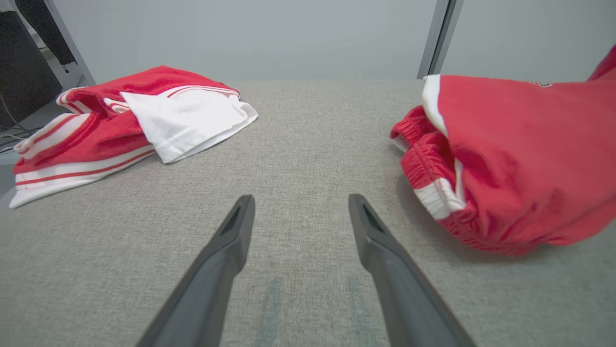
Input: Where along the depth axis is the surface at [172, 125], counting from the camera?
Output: 0.215 m
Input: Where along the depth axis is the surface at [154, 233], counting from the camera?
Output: 0.168 m
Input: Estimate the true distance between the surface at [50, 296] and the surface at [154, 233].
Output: 0.070 m
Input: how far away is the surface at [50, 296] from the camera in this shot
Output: 0.141 m
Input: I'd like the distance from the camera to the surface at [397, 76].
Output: 0.650 m
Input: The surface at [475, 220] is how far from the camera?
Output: 0.126 m
